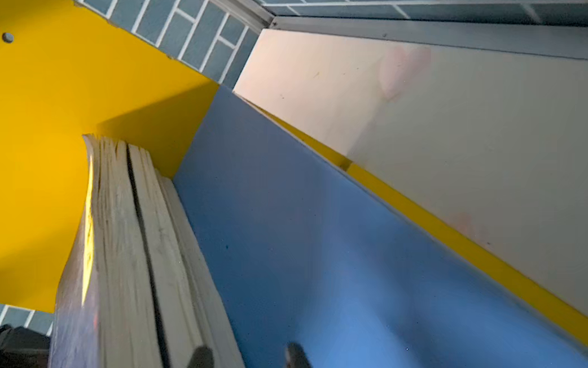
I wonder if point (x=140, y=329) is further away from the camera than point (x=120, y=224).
No.

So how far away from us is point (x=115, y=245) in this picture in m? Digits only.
0.159

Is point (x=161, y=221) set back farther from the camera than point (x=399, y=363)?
Yes.

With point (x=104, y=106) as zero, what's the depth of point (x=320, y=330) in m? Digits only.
-0.102

